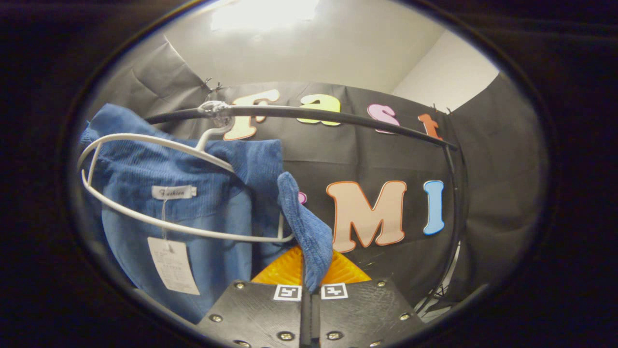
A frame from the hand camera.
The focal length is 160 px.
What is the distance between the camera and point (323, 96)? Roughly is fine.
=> 729 mm or so.
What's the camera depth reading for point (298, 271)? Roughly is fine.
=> Maybe 88 mm.
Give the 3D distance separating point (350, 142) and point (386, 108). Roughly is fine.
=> Close to 441 mm.
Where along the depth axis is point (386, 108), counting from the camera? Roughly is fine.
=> It's 757 mm away.
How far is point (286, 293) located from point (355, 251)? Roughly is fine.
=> Somewhere around 536 mm.
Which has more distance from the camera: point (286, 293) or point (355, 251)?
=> Point (355, 251) is deeper.
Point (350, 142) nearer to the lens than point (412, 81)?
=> Yes
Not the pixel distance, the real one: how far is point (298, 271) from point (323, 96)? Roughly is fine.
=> About 866 mm, straight-line.
